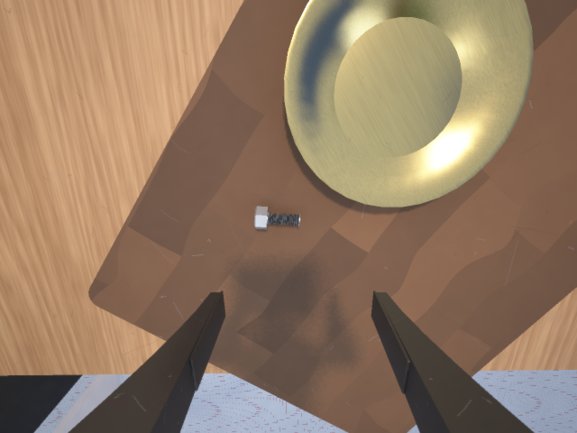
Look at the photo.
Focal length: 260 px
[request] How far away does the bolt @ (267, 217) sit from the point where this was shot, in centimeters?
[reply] 19.1 cm
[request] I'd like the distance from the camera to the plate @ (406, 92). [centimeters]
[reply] 17.4 cm
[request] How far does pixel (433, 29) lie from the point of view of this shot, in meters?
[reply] 0.163 m
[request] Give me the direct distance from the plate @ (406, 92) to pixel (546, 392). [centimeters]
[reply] 217.1 cm
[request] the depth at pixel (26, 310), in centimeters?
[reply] 22.9 cm
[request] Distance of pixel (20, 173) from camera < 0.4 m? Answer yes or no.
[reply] yes
